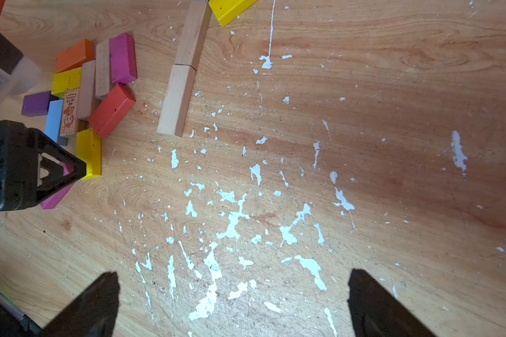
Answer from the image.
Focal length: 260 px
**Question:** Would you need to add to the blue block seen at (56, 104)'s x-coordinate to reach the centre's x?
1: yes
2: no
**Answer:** 1

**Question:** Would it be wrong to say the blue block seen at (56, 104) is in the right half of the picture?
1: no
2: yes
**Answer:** 2

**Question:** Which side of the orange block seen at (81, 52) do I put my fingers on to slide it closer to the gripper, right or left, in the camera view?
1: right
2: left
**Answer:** 2

